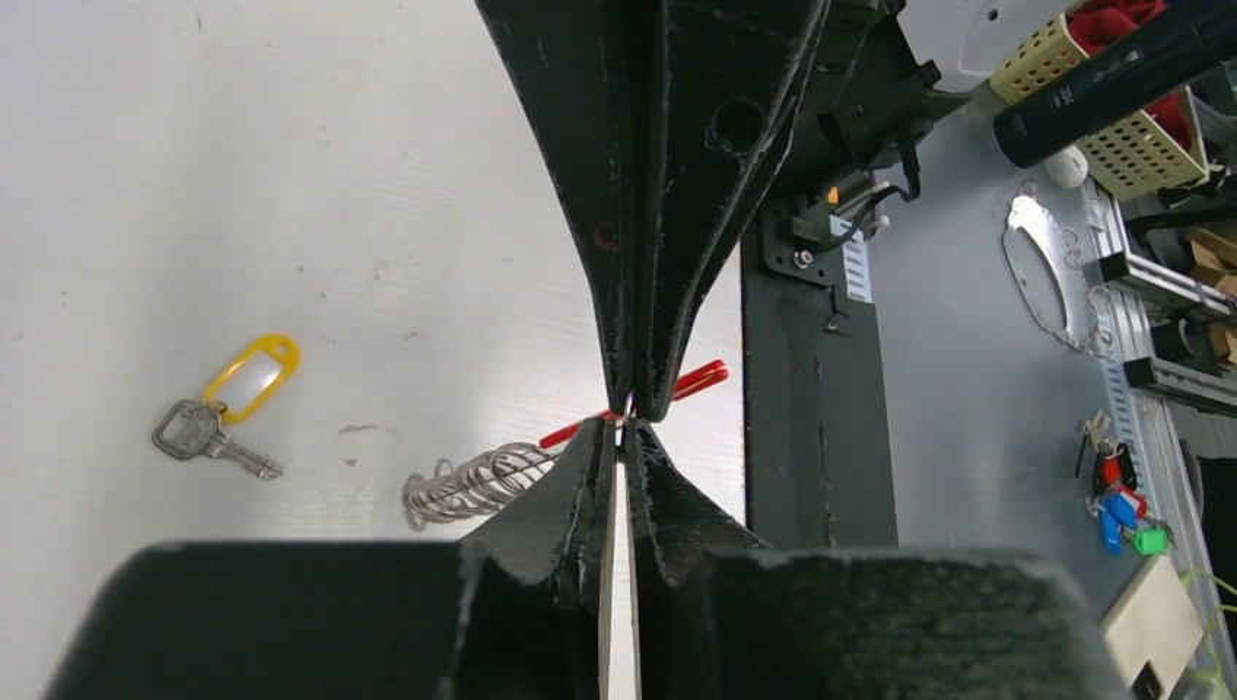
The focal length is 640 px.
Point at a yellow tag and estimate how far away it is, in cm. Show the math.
Position in the image: (256, 375)
Endpoints: (224, 405), (292, 341)
Size in the image = √((292 - 224)² + (405 - 341)²) = 93 px
Real size ≈ 4.1 cm
Depth = focal length × real size / size in the image = 640 × 4.1 / 93 = 28.2 cm
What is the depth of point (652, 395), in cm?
14.2
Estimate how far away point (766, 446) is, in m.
0.42
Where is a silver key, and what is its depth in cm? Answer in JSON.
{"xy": [191, 436], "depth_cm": 27.6}
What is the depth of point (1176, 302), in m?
0.76
